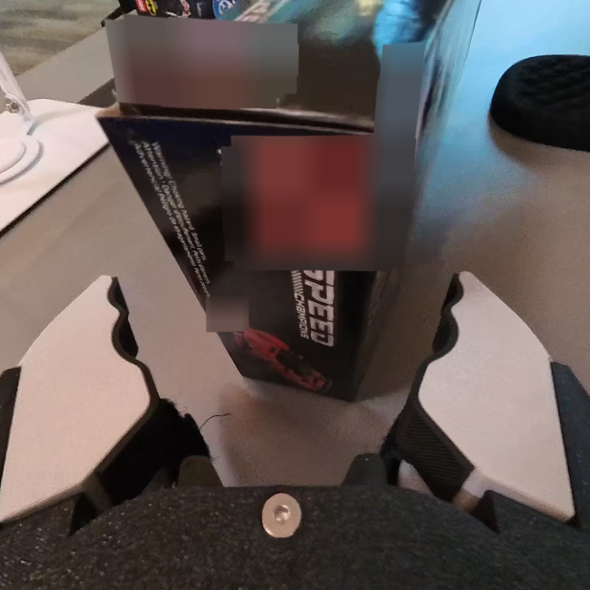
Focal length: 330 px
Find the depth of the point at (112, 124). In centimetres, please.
About 7.2 centimetres
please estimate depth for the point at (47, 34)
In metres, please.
About 2.472 metres
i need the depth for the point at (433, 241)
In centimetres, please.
About 22.1 centimetres
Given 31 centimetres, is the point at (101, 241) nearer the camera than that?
Yes
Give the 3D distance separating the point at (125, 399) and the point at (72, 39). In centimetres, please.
About 344.1 centimetres
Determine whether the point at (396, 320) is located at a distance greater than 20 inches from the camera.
No
